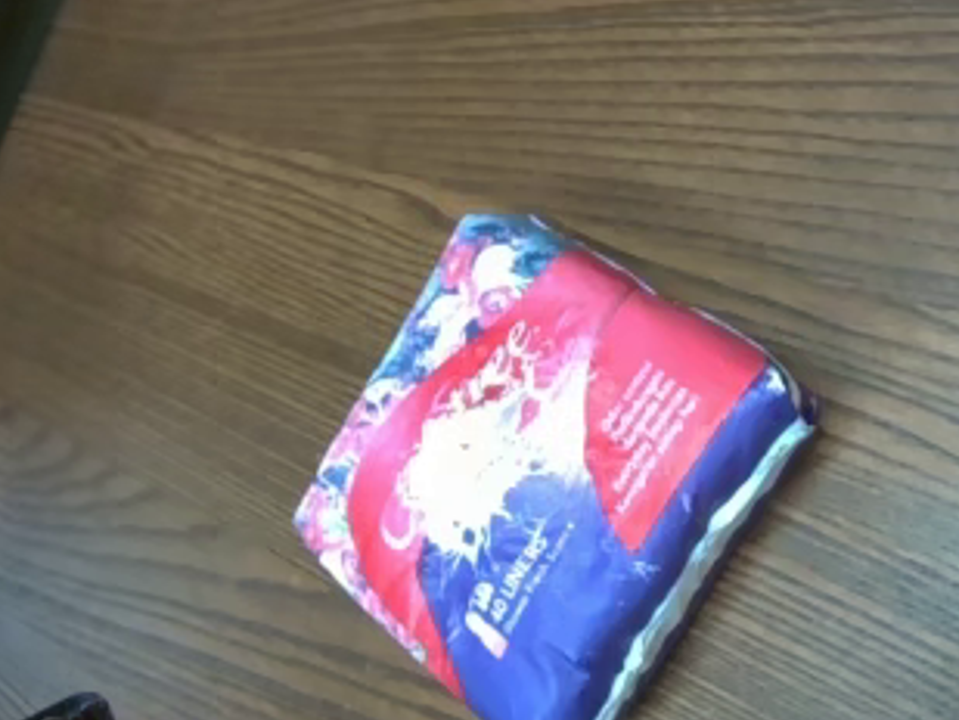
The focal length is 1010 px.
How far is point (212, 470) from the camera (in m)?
0.440
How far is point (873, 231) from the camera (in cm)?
31.2
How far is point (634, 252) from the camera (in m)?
0.353
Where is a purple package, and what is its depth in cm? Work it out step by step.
Location: (569, 439)
Edge pixels: (415, 657), (657, 296)
Apparent span = √((657 − 415)² + (657 − 296)²) = 435 px
True span ≈ 13.1 cm
Depth = focal length × true span ÷ apparent span = 1010 × 13.1 ÷ 435 = 30.4 cm
